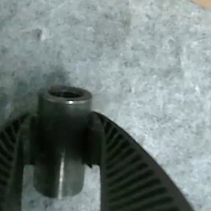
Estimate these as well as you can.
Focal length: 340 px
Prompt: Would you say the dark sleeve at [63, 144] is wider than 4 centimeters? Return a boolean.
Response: false

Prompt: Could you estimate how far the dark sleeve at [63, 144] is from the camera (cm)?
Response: The depth is 11 centimeters.

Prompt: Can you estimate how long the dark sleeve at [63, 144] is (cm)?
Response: around 4 centimeters

